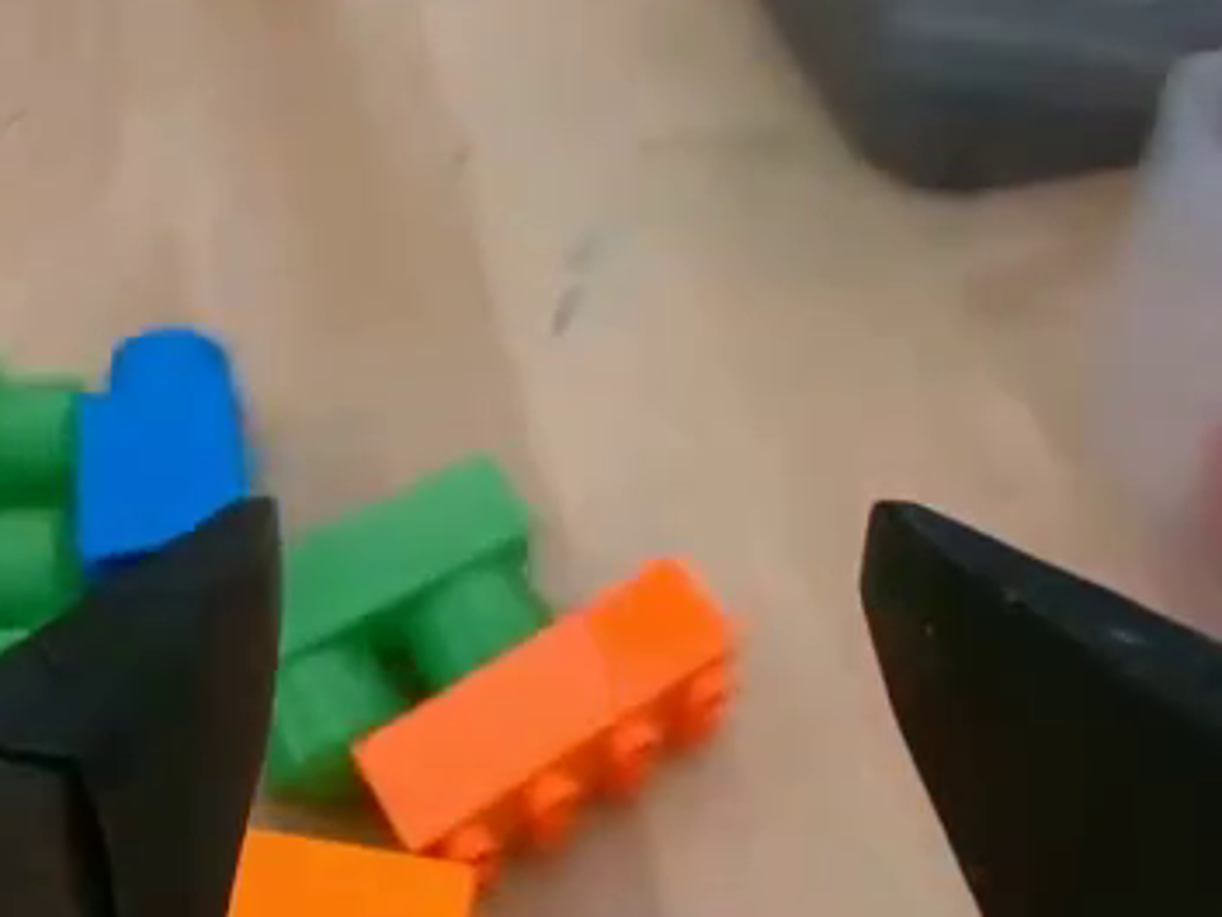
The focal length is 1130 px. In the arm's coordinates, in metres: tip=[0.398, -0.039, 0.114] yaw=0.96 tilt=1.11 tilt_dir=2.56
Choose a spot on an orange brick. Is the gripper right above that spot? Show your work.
Orange brick: at (546, 717)
Going straight down, the gripper lands at: (589, 904)
Gap right in the picture ≈ -0.005 m
Gap up in the picture ≈ 0.019 m
Picture right, in the arm's axes = (cos(yaw), sin(yaw)) = (cos(0.96), sin(0.96)) = (0.574, 0.819)
Picture up, in the arm's axes = (-sin(yaw), cos(yaw)) = (-0.819, 0.574)
Move = gap right × picture right + gap up × picture up = -0.005 × (0.574, 0.819) + 0.019 × (-0.819, 0.574) = (-0.018, 0.007) m
Goal = tip + move = (0.398, -0.039) + (-0.018, 0.007) = (0.380, -0.032) m
Distance to move = √((-0.018)² + 0.007²) = 0.019 m
Lined up (within 0.02 m)? 0.019 < 0.02, so yes
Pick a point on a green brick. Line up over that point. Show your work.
Green brick: at (397, 592)
Going straight down, the gripper lands at: (589, 904)
Gap right in the picture ≈ -0.030 m
Gap up in the picture ≈ 0.041 m
Picture right, in the arm's axes = (cos(yaw), sin(yaw)) = (cos(0.96), sin(0.96)) = (0.574, 0.819)
Picture up, in the arm's axes = (-sin(yaw), cos(yaw)) = (-0.819, 0.574)
Move = gap right × picture right + gap up × picture up = -0.030 × (0.574, 0.819) + 0.041 × (-0.819, 0.574) = (-0.051, -0.001) m
Goal = tip + move = (0.398, -0.039) + (-0.051, -0.001) = (0.347, -0.040) m
Distance to move = √((-0.051)² + (-0.001)²) = 0.051 m
Lined up to begin with (within 0.02 m)? 0.051 ≥ 0.02, so no
